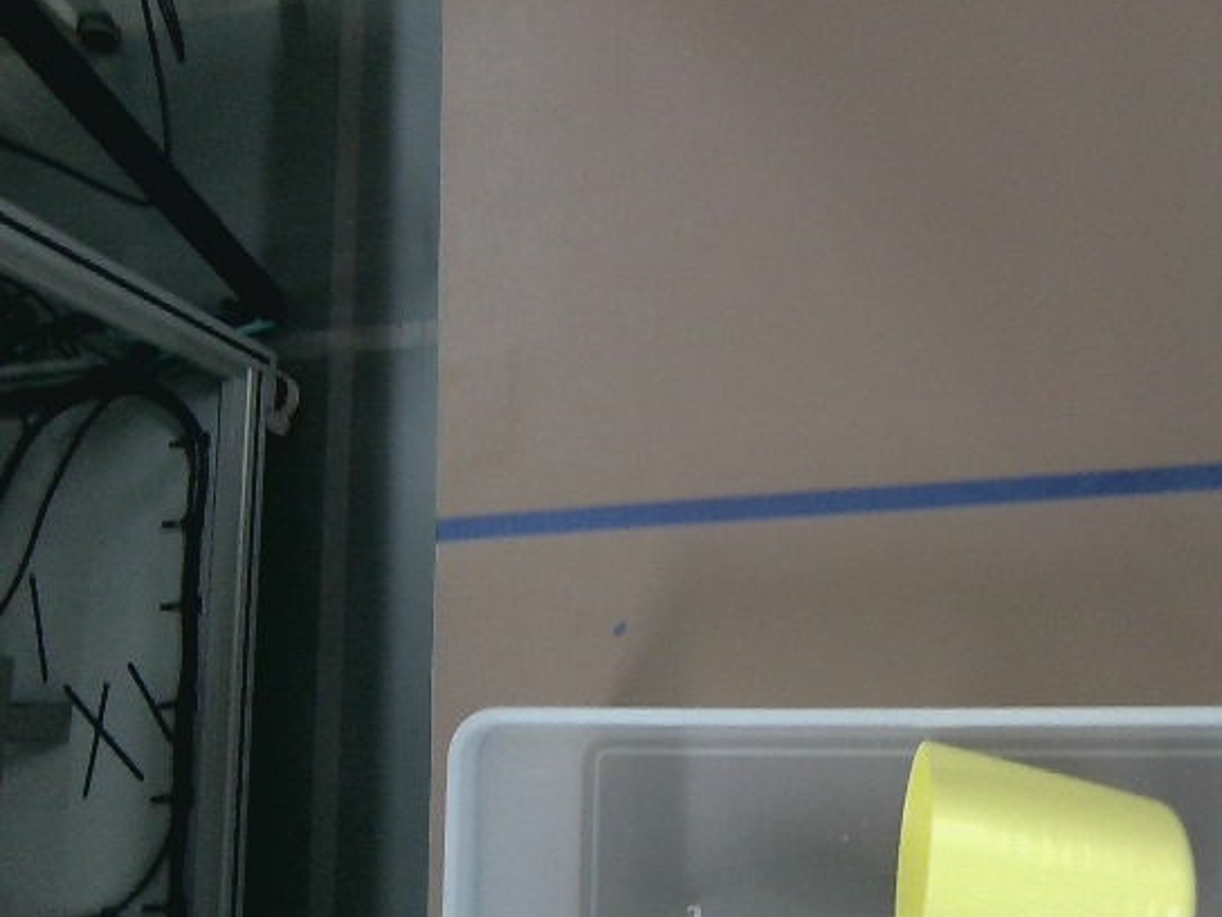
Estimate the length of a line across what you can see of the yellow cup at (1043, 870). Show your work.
Physical size ≈ 8.3 cm
Edge pixels: (900, 863), (1194, 879)
Apparent size = sqrt((1194 - 900)^2 + (879 - 863)^2) = 294 px
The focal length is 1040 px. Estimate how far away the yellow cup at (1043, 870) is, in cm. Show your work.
Depth = focal length * physical size / apparent size = 1040 * 8.3 / 294 = 29.4 cm
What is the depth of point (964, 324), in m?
0.400
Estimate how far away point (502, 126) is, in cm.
45.0
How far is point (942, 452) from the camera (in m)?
0.393
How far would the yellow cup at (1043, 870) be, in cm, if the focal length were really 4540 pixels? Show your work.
Depth = focal length * physical size / apparent size = 4540 * 8.3 / 294 = 128.2 cm
